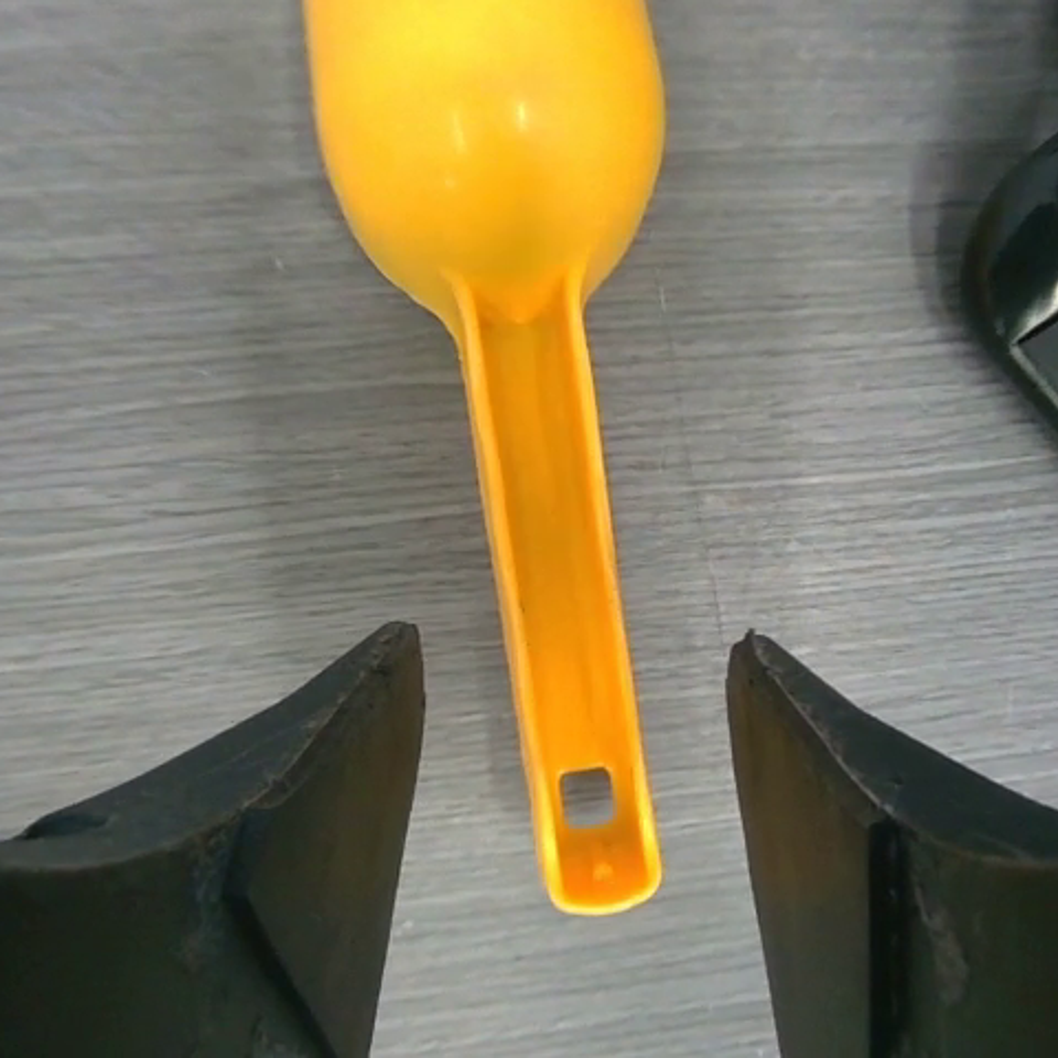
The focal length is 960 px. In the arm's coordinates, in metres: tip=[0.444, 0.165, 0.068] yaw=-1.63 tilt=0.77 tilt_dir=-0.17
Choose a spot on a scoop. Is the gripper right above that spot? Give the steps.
Scoop: pixel (483, 98)
Going straight down, the gripper lands at: (561, 626)
Error right in the image ≈ -0.013 m
Error up in the image ≈ 0.083 m
Image right, in the arm's axes = (cos(yaw), sin(yaw)) = (cos(-1.63), sin(-1.63)) = (-0.059, -0.998)
Image up, in the arm's axes = (-sin(yaw), cos(yaw)) = (0.998, -0.059)
Move = error right × image right + error up × image up = -0.013 × (-0.059, -0.998) + 0.083 × (0.998, -0.059) = (0.084, 0.008) m
Goal = tip + move = (0.444, 0.165) + (0.084, 0.008) = (0.528, 0.173) m
Length of the move = √(0.084² + 0.008²) = 0.084 m
Lined up (within 0.02 m)? 0.084 ≥ 0.02, so no
